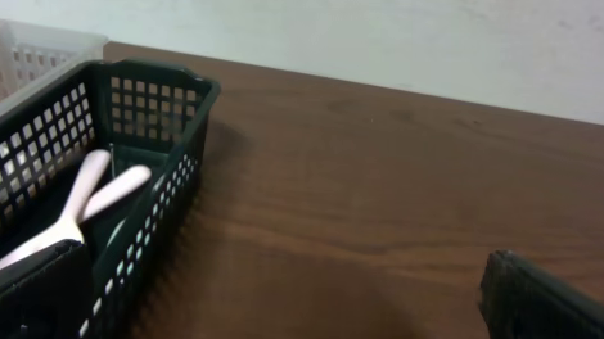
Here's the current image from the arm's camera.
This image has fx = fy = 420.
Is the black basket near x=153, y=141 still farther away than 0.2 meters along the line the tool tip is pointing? Yes
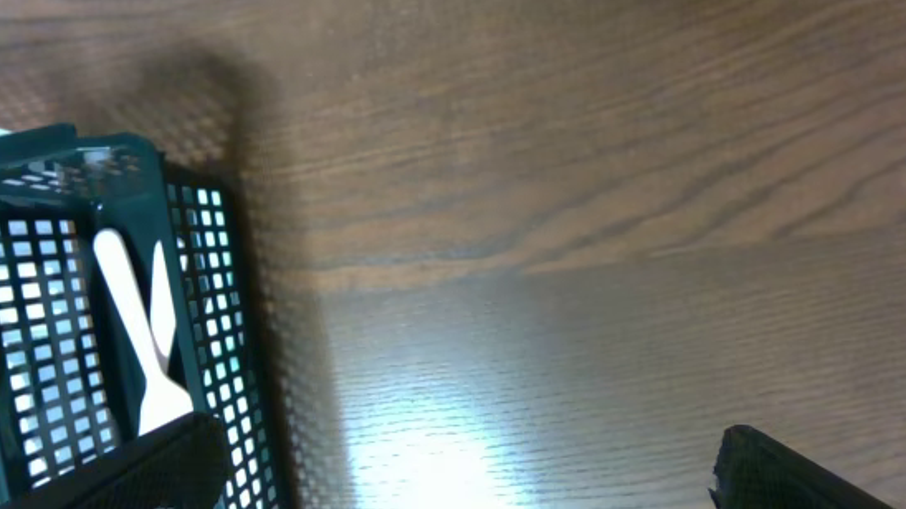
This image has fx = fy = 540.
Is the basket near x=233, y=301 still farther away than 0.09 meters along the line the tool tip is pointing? Yes
